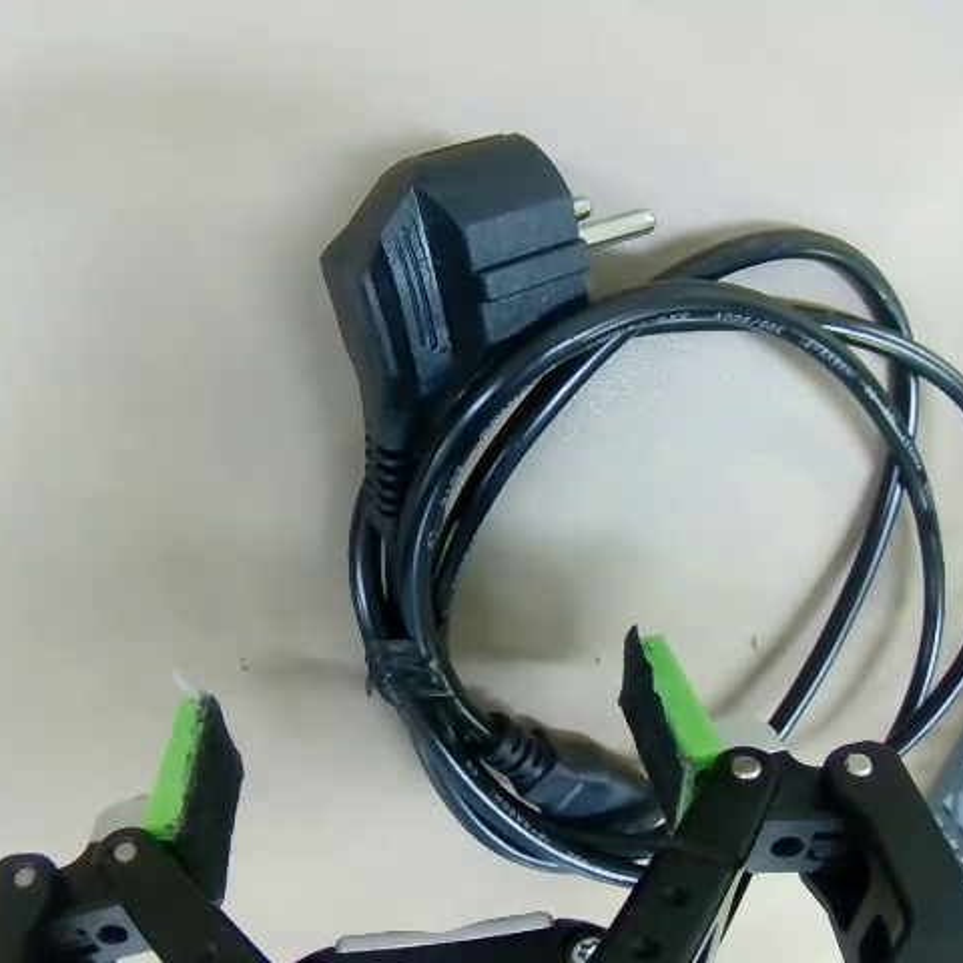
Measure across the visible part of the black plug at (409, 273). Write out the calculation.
Actual size ~ 3.0 cm
Opposite edges: (350, 221), (494, 349)
Size in the image = sqrt((494 - 350)**2 + (349 - 221)**2) = 193 px
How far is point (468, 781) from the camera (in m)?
0.150
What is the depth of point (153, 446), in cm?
13.9
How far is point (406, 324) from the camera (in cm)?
10.5
